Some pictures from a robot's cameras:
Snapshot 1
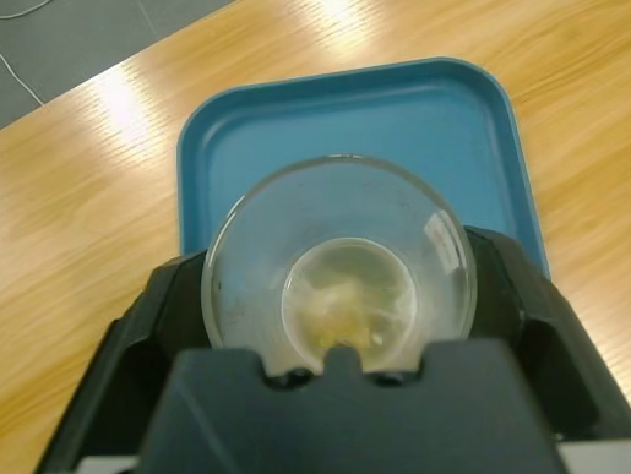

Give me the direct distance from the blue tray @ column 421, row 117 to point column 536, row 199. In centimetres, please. about 7.2 cm
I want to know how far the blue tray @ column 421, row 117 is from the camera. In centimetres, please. about 19.8 cm
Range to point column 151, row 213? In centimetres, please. about 20.2 cm
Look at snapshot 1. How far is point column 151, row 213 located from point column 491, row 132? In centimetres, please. about 18.3 cm
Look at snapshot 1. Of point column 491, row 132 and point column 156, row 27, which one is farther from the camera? point column 156, row 27
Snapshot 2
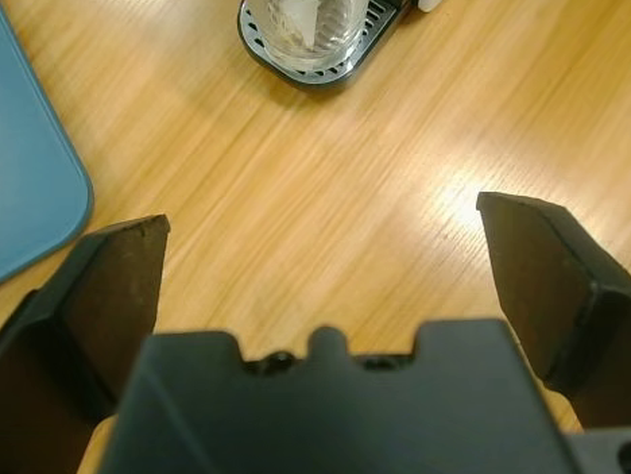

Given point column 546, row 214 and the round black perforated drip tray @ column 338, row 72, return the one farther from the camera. the round black perforated drip tray @ column 338, row 72
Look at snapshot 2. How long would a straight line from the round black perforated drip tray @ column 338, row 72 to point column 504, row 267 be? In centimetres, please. about 17.9 cm
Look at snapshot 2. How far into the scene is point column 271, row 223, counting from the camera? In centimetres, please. about 25.9 cm
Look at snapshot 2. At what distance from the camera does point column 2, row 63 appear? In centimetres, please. about 28.0 cm
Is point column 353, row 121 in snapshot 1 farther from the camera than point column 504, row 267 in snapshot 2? yes
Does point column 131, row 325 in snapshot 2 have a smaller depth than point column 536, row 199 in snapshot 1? yes
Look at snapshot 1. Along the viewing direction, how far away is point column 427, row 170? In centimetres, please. about 18.9 cm
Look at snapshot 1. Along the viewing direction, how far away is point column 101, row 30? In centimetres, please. about 128.5 cm
